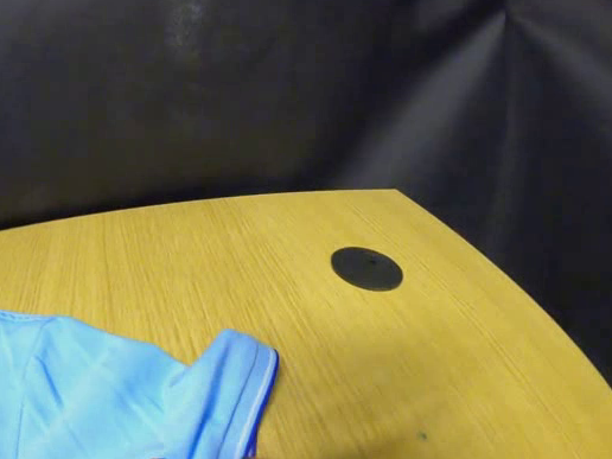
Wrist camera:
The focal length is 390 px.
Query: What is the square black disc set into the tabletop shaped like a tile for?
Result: It's round, not square
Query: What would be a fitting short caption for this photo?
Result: Blue fabric on a wooden table
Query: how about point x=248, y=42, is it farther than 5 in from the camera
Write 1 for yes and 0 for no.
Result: 1
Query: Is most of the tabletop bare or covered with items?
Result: Mostly bare
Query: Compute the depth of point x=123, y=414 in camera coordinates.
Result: It's about 5.2 in away.
